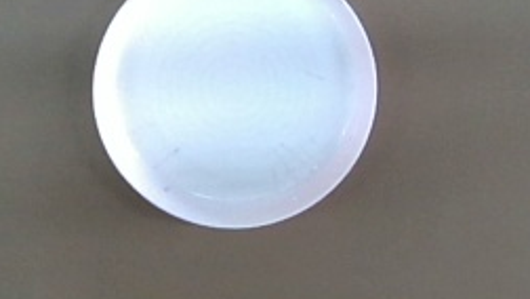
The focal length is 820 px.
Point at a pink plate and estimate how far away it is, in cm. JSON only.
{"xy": [234, 89], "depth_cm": 54.6}
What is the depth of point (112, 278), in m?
0.57
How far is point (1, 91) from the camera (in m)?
0.55
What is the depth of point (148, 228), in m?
0.57
